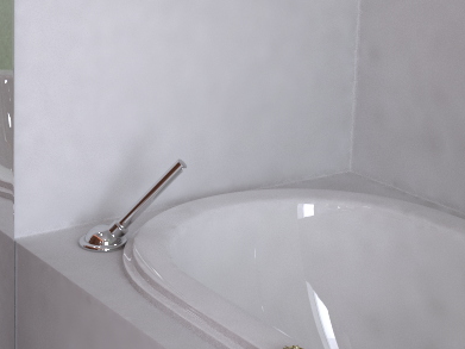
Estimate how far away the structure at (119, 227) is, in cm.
239.1
